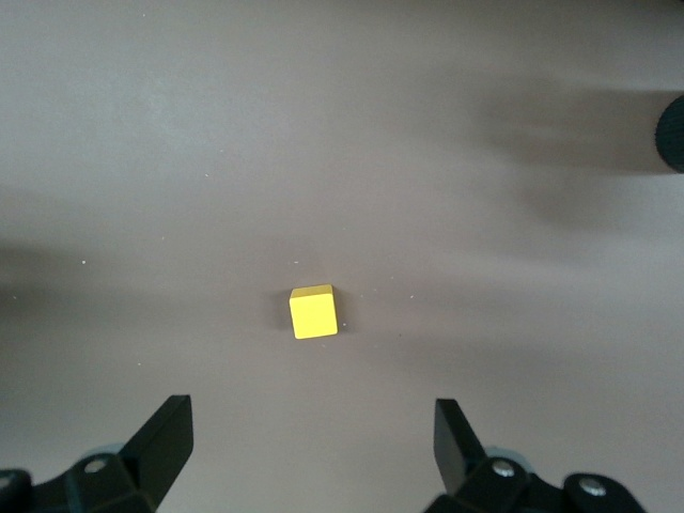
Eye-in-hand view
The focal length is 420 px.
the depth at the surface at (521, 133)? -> The surface at (521, 133) sits about 48.7cm away.
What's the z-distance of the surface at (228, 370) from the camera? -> Around 53.8cm.
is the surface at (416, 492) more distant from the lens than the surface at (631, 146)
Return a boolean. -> true
